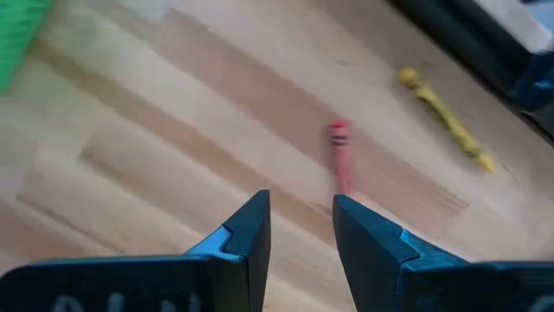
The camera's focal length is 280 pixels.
<question>If the image is read out row by row starting from the top, is the red crayon at pixel (339,126) reached after the yellow crayon at pixel (409,76)?</question>
<answer>Yes</answer>
<question>If you stood beside the camera facing the same way as the lens, which side is the yellow crayon at pixel (409,76) on, right or left?</question>
<answer>Right</answer>
